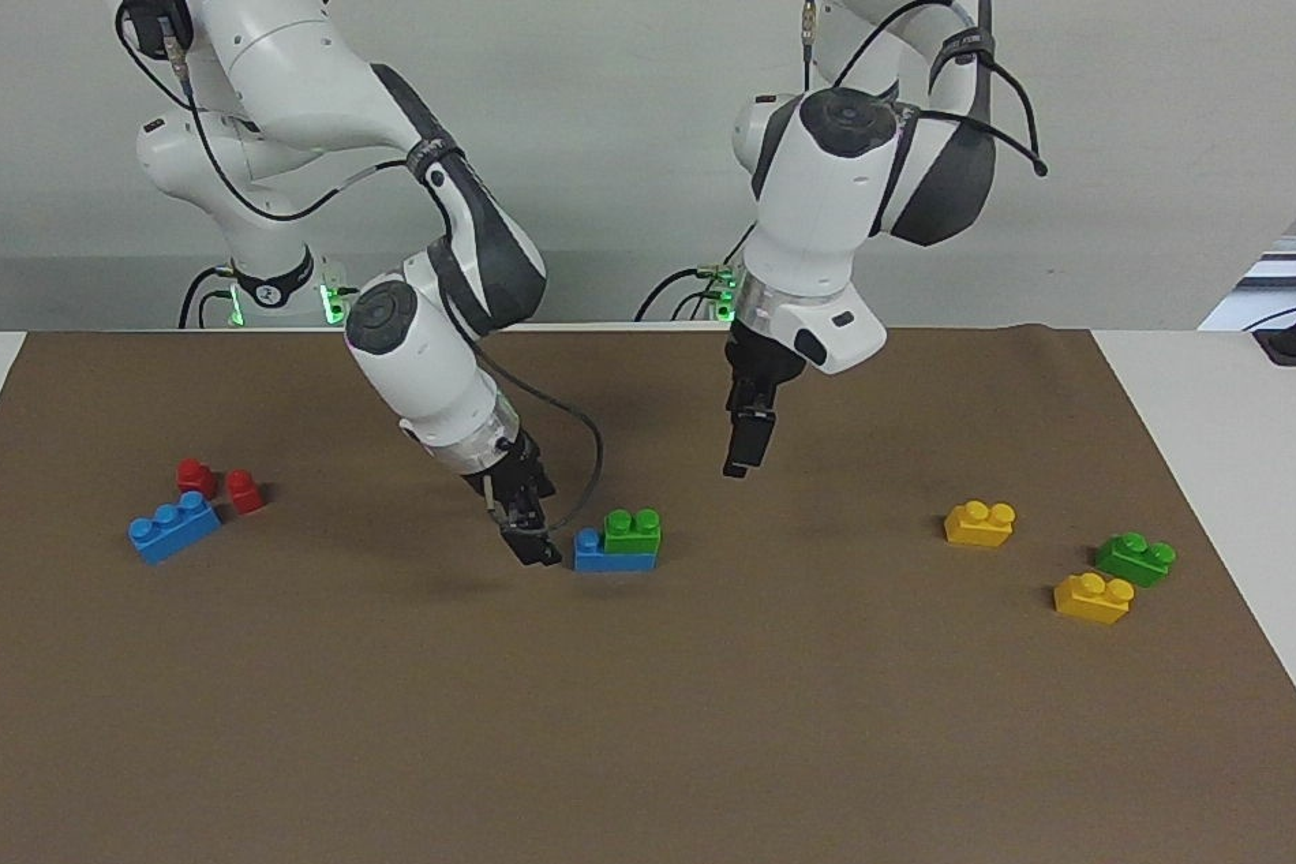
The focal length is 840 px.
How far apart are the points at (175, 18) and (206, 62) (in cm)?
18.9
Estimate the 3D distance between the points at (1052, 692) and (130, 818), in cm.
98.5
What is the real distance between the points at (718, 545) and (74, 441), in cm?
84.9
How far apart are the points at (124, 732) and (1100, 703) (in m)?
1.055
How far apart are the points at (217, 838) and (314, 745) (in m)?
0.123
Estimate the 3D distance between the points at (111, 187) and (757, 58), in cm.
131.7
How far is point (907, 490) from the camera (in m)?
1.077
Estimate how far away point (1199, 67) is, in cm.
162.2
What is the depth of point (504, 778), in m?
0.861
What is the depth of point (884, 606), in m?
0.980
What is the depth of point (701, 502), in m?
1.070
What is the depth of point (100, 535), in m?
1.019
